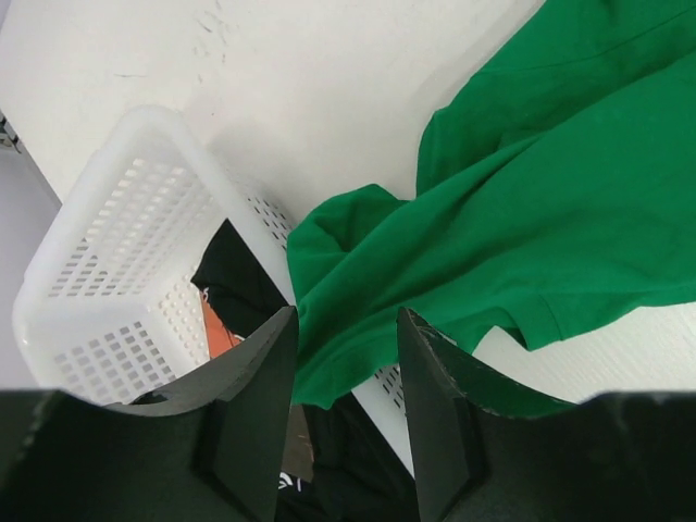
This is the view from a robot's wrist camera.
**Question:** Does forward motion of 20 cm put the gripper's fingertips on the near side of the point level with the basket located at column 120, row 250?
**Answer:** no

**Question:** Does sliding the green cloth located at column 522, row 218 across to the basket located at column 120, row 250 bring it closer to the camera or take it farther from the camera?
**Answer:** farther

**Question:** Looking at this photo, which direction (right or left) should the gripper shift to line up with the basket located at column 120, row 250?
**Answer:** left

